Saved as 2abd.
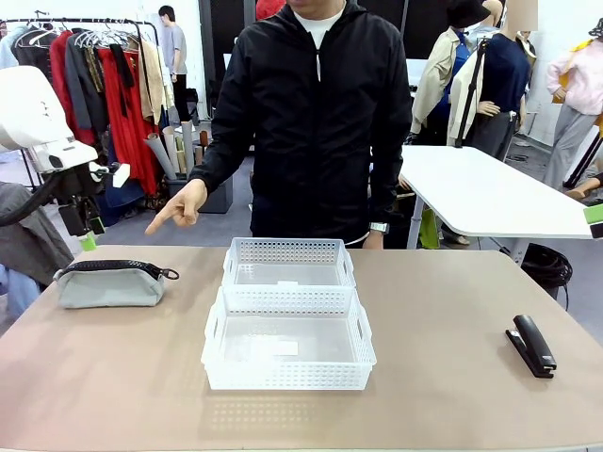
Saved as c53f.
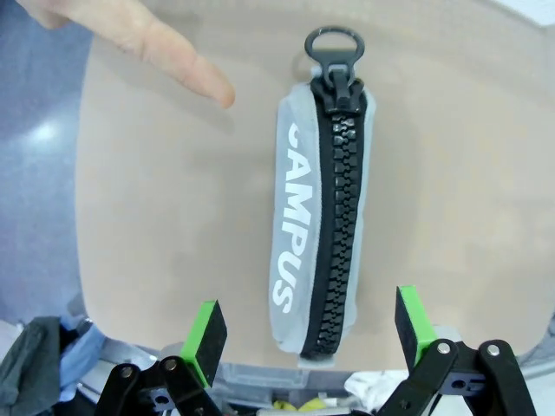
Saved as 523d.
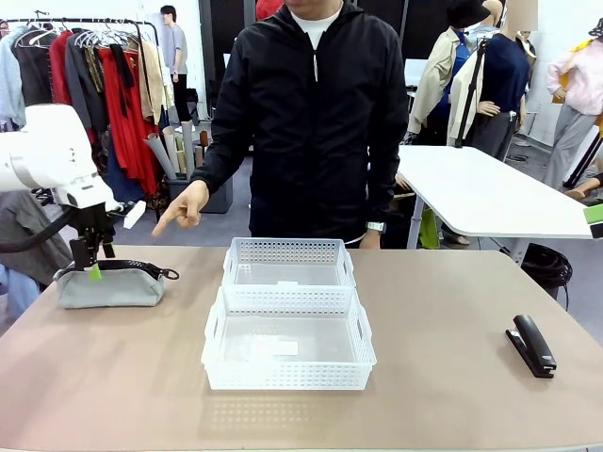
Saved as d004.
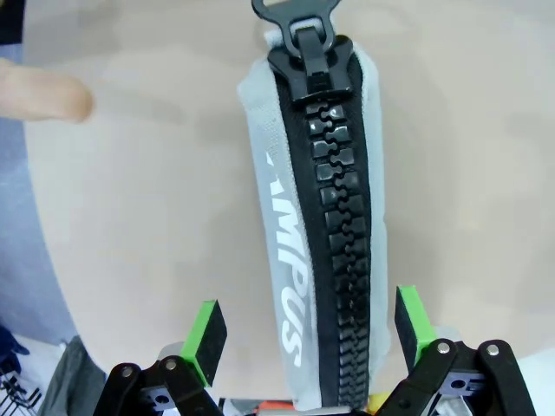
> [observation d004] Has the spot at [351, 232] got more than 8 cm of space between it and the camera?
yes
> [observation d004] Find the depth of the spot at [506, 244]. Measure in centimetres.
20.4
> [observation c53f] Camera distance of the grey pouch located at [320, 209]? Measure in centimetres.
18.3
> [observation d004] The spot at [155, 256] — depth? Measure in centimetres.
22.2
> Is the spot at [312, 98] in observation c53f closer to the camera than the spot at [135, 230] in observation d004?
yes
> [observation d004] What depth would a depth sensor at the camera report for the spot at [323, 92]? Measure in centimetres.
10.3
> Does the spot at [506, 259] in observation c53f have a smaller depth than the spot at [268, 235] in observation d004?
no
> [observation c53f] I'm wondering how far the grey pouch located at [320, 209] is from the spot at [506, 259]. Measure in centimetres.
25.9
